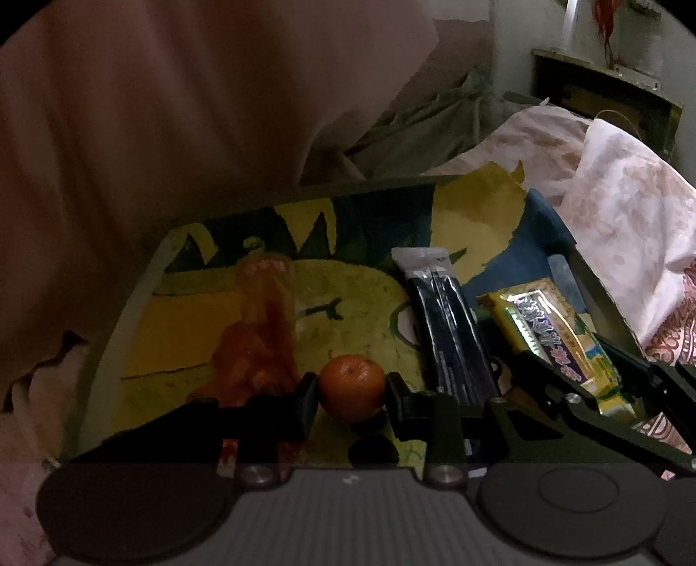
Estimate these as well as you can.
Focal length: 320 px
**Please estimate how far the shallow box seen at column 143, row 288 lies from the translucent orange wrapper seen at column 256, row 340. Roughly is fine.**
approx. 16 cm

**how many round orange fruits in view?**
just one

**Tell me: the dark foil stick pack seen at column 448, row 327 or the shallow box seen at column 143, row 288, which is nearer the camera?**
the dark foil stick pack

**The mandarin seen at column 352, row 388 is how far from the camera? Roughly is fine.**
approx. 13 cm

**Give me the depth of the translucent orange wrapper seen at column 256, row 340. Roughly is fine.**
approx. 17 cm

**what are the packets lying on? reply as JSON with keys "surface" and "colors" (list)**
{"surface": "shallow tray with a painted or printed pattern", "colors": ["yellow", "blue"]}

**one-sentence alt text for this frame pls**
A black robot gripper holds a small orange fruit over a shallow, colorfully patterned tray with a few packets in it.

